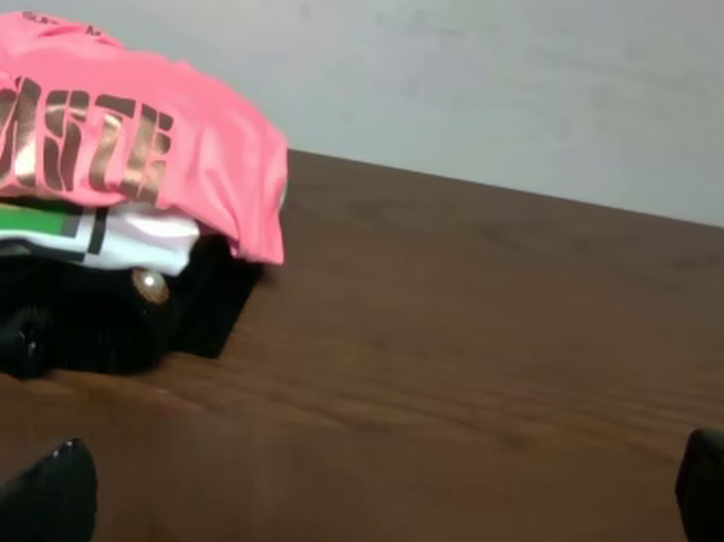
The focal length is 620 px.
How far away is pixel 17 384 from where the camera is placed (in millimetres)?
309

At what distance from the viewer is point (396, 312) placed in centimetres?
42.5

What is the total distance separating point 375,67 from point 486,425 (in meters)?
0.359

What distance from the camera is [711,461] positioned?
8.6cm

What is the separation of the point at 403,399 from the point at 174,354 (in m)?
0.132

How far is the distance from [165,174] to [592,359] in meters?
0.304

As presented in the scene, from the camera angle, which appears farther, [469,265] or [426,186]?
[426,186]

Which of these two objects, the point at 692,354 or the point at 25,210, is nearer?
the point at 25,210

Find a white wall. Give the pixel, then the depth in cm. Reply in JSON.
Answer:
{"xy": [560, 36], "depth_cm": 55.9}

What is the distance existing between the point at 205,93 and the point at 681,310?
0.411 m

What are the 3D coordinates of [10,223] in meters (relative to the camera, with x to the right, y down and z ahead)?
(-0.161, -0.022, 0.283)

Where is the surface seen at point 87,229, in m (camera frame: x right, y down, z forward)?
(-0.132, -0.020, 0.298)

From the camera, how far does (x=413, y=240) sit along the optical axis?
20.09 inches

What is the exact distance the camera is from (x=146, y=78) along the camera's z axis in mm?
369

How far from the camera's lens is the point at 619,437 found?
36.5 cm

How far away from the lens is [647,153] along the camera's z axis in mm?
626

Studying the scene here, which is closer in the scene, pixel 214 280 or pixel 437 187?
pixel 214 280

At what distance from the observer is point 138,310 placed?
0.310 metres
